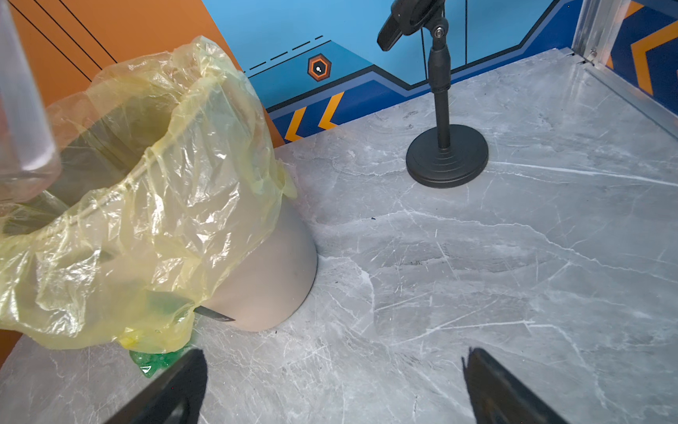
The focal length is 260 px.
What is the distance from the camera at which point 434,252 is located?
33.0 cm

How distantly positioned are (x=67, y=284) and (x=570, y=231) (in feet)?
1.41

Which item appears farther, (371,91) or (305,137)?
(305,137)

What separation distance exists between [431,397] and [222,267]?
222 mm

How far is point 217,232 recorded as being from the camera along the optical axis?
0.17 meters

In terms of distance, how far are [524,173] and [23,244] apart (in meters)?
0.47

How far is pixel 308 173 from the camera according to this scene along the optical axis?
1.654ft

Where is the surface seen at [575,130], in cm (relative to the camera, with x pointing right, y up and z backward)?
(31.7, 10.3, -36.0)

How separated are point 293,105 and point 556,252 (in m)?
0.48

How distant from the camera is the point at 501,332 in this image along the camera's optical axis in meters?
0.26

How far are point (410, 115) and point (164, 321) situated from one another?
470 mm

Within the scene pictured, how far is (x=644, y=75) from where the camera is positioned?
40.8 centimetres

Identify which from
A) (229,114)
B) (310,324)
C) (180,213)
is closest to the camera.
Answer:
(180,213)

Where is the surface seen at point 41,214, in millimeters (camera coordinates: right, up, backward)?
(-245, -2, -212)

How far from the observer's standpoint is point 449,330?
0.908ft

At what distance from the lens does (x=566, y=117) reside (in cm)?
37.5

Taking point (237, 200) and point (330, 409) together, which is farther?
point (330, 409)

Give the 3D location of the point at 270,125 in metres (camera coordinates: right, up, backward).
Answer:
(-0.151, 0.178, -0.575)

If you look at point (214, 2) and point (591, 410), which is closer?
point (591, 410)

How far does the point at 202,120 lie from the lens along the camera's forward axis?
0.559 ft

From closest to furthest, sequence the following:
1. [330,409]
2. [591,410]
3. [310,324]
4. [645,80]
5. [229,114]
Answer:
1. [229,114]
2. [591,410]
3. [330,409]
4. [310,324]
5. [645,80]

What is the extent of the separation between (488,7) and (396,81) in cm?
17.4

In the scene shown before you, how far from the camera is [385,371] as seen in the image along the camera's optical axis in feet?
0.90
